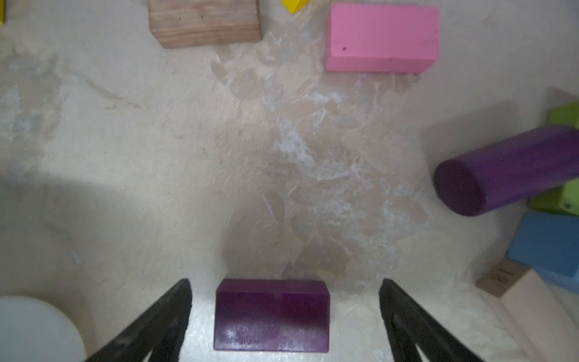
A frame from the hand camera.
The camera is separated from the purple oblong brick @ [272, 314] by 10.5 cm.
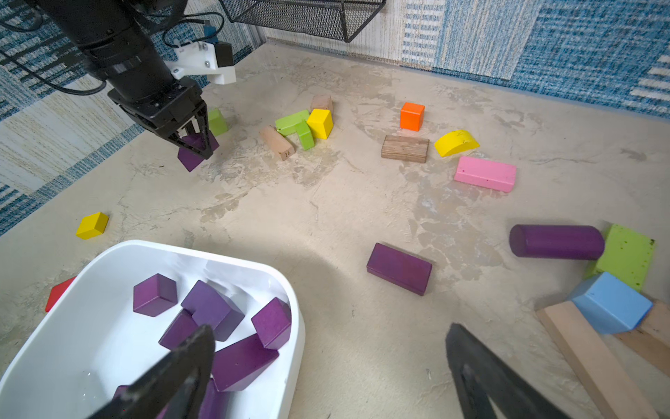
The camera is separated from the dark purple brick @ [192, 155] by 33.4 cm.
